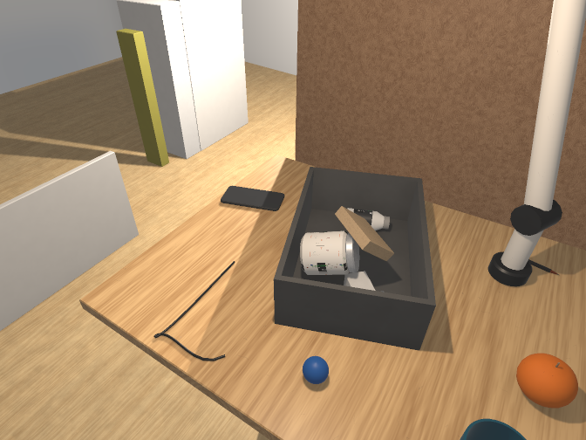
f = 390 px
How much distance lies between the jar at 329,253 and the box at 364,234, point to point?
around 0.077 metres
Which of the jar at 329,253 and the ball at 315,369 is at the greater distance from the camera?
the jar
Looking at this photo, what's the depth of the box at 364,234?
around 0.717 metres
